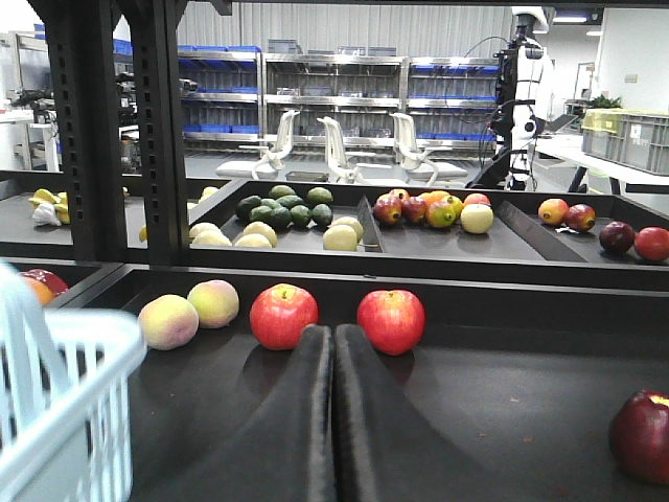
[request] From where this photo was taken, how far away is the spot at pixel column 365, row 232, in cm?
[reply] 126.1
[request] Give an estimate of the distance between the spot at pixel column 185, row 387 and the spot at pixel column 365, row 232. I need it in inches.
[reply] 27.3
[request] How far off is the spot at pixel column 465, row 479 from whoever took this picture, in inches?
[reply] 2.5
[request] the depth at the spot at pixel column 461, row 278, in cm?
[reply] 92.6
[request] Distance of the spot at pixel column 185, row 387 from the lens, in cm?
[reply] 64.9
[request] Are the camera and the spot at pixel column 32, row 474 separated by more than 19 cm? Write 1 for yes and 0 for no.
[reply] 1
